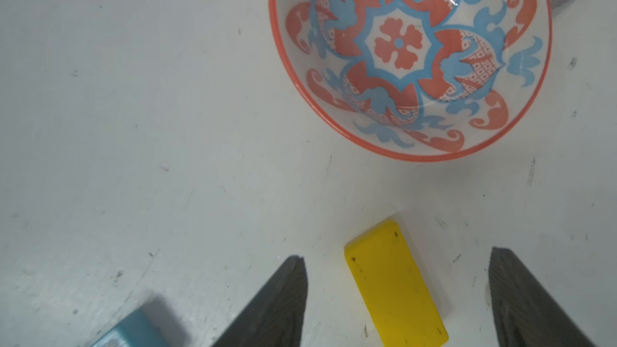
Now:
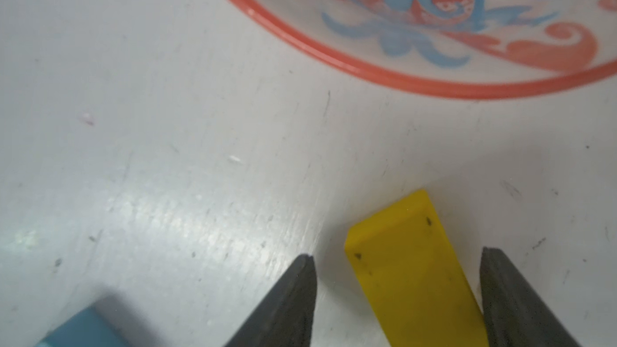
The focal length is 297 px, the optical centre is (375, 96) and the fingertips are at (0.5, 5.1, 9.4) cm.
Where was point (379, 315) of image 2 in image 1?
[366, 299]
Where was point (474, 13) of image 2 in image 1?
[418, 117]
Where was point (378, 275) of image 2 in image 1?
[366, 272]
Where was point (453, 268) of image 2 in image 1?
[411, 265]
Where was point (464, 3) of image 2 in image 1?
[413, 111]
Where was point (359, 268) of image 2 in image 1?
[354, 267]
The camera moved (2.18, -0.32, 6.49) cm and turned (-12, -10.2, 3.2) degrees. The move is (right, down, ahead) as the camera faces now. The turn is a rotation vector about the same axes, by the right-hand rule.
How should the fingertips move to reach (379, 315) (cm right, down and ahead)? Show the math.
Match in image 1: (366, 299)
Lens distortion: small
With the camera's turn undone = (366, 299) rotated by (12, 10.2, -3.2) degrees = (426, 219)
Disparity in y = 219 - 315 = -96 px
Pixels from centre = 219 - 96 = 123 px
Depth = (focal length * move down - pixels from centre * move ahead) / disparity = (297 * (-0.32) - 123 * 6.49) / (-96) = (-95.04 - 798.27) / (-96) = -893.31 / (-96) = 9.3 cm
Right of the camera ≈ 0.1 cm
Down from the camera ≈ 6.4 cm
Offset = (right, down, depth) - fingertips = (0.1, 6.4, 9.3) - (0.5, 5.1, 9.4) = (-0.4, 1.3, -0.1) cm
Would the fingertips close on that exact spot? maybe
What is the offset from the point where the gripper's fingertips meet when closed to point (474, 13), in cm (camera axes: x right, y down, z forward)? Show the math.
Match in image 1: (418, 117)
Lens distortion: small, but non-square pixels can throw off triangulation
Estimated depth ≈ 9.1 cm
Right of the camera = (x - centre x) * depth / focal length = (474 - 375) * 9.1 / 297 = 3.0 cm
Down from the camera = (y - centre y) * depth / focal length = (13 - 96) * 9.1 / 297 = -2.5 cm
Offset = (right, down, depth) - fingertips = (3.0, -2.5, 9.1) - (0.5, 5.1, 9.4) = (2.5, -7.6, -0.3) cm
Would the fingertips close on that exact spot? no
